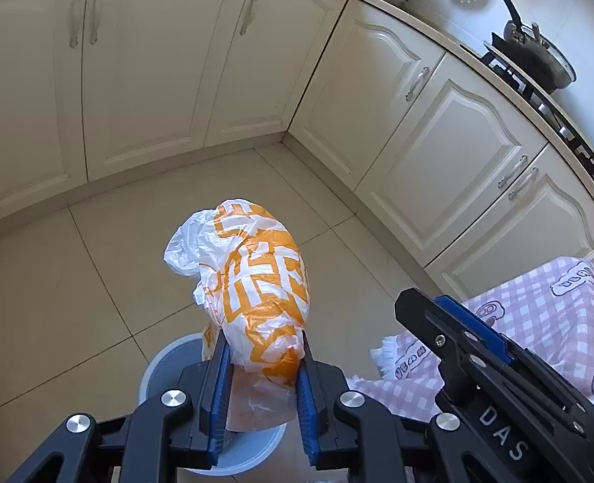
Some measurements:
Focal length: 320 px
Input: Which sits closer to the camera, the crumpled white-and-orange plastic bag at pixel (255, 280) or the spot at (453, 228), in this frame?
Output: crumpled white-and-orange plastic bag at pixel (255, 280)
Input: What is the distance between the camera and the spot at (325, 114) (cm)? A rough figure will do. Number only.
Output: 120
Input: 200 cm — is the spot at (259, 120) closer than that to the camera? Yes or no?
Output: Yes
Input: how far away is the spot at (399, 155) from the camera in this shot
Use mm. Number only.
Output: 1052
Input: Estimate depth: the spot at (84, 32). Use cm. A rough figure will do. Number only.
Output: 45
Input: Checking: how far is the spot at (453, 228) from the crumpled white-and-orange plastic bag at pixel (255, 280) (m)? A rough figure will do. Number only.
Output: 1.05
